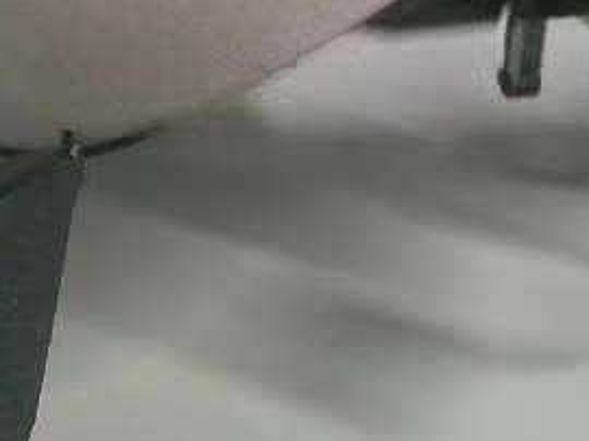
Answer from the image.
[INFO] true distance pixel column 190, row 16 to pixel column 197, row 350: 11.5cm
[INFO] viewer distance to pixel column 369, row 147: 33.0cm
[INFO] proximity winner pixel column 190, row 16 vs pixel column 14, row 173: pixel column 14, row 173
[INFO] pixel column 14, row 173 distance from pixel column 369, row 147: 24.9cm
